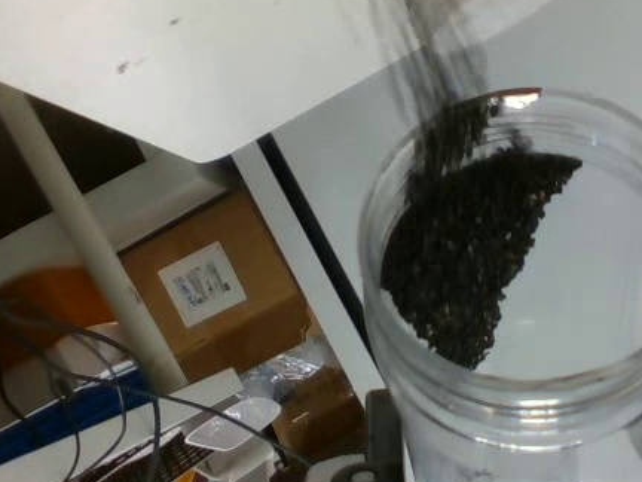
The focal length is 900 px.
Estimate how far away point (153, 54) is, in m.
0.518
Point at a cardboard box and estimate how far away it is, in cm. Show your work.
Pixel: (222, 296)
Endpoints: (181, 220), (260, 362)
Apparent size = √((260 - 181)² + (362 - 220)²) = 162 px
True size ≈ 24.0 cm
Distance from the camera = focal length × true size / apparent size = 900 × 24.0 / 162 = 133.3 cm
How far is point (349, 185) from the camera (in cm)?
108.7
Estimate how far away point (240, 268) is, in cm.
132.7
